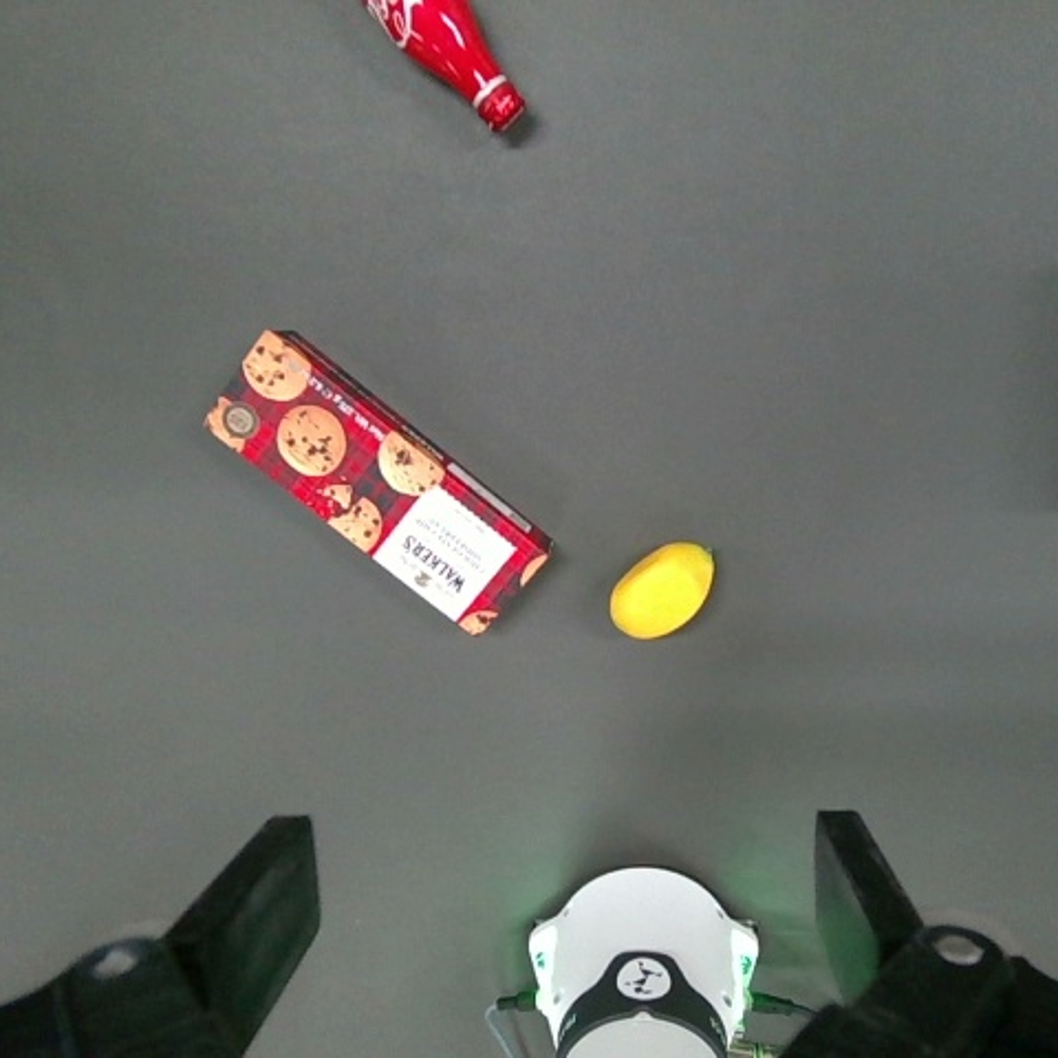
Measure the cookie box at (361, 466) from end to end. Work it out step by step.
True size ≈ 23.2 cm
Edges: (239, 371), (517, 589)
Apparent size = sqrt((517 - 239)^2 + (589 - 371)^2) = 353 px
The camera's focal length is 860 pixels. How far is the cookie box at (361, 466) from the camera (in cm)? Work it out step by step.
Distance = focal length * true size / apparent size = 860 * 23.2 / 353 = 56.5 cm
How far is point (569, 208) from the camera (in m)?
0.563
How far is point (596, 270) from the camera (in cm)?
57.4
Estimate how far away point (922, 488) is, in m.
0.611
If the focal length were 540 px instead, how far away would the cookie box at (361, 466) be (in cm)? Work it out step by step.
Distance = focal length * true size / apparent size = 540 * 23.2 / 353 = 35.5 cm
